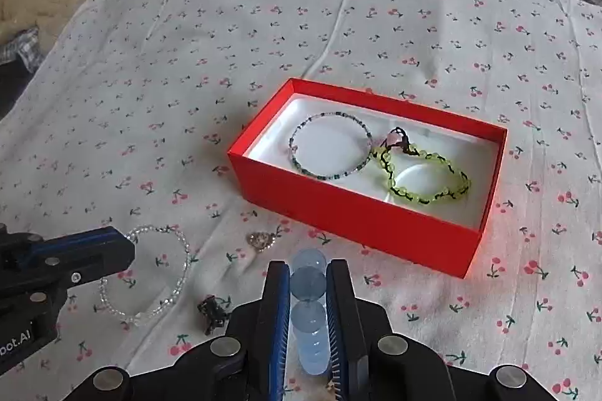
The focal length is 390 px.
Should the camera pan left to bring the red box at pixel x=419, y=237 to the centre of the shot?
no
Would the red box at pixel x=419, y=237 mostly fit inside a crop of the image's right half?
yes
